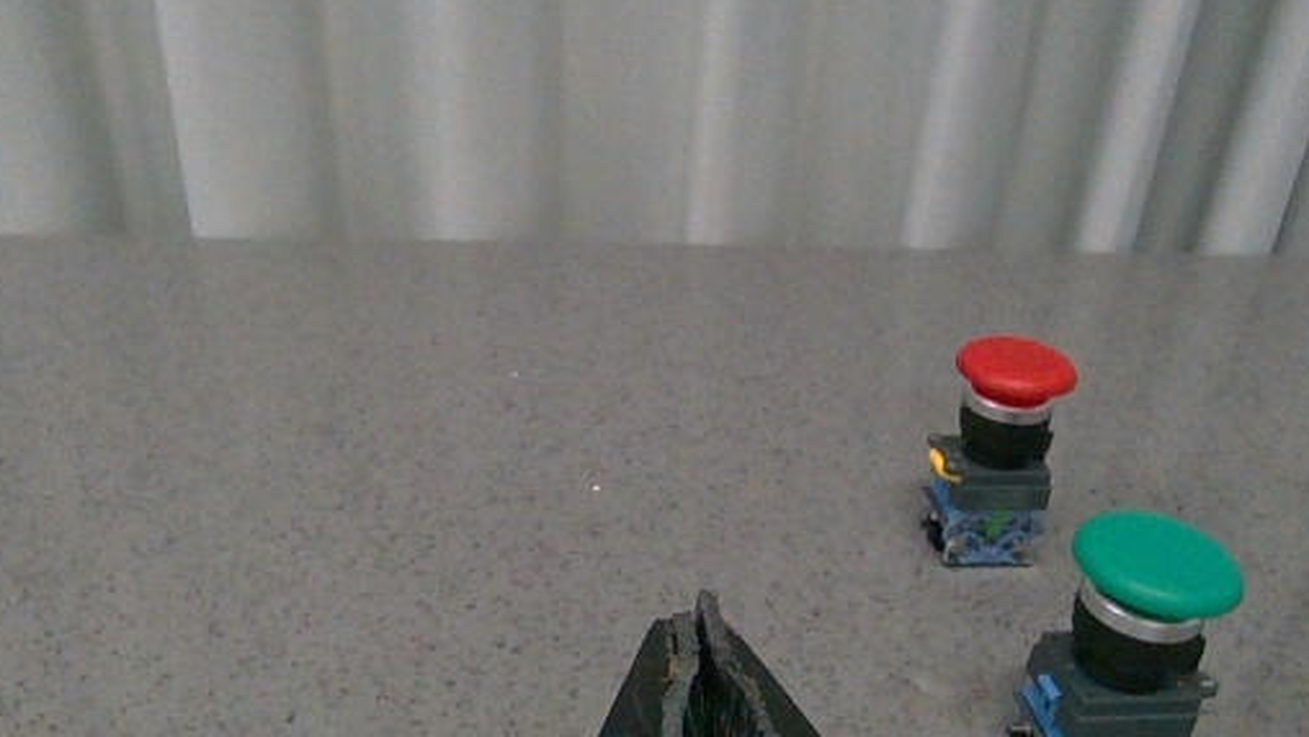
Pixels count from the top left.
The estimated depth of the red-capped button at 1011,369 from the camera is 335 millimetres.
The real width of the red-capped button at 1011,369 is roughly 37 millimetres.
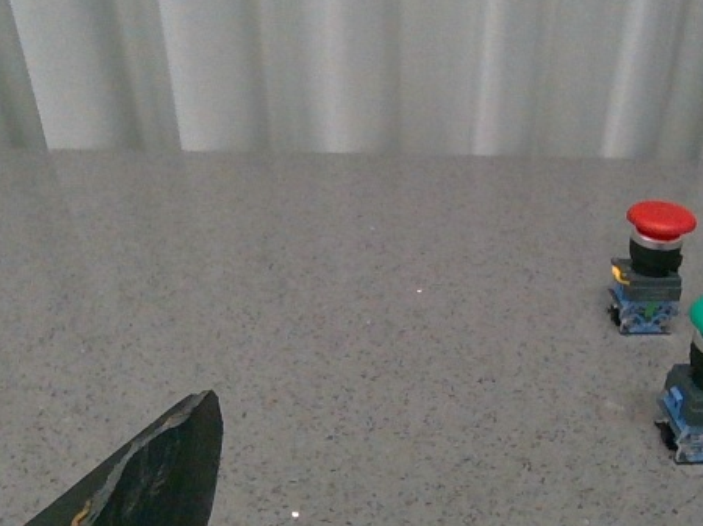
The estimated depth of the red-capped button from the camera is 353 millimetres.
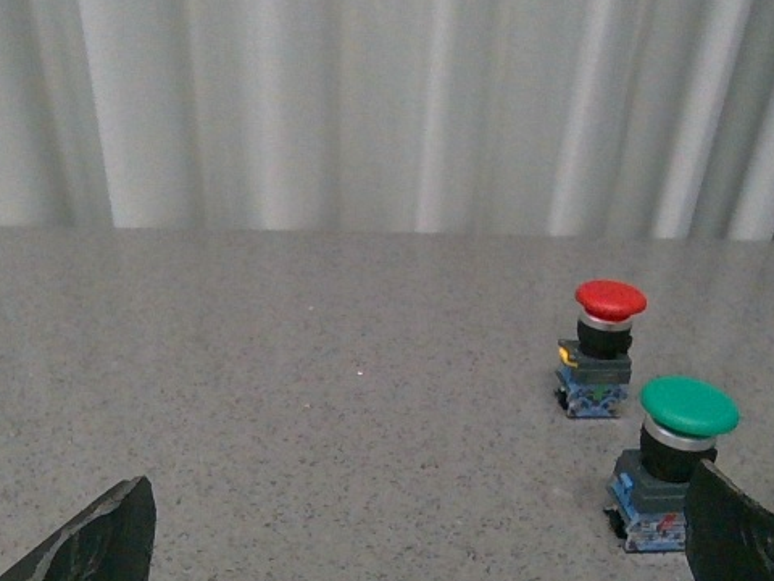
The estimated depth of the green button at 684,404 from the camera is 263 millimetres.
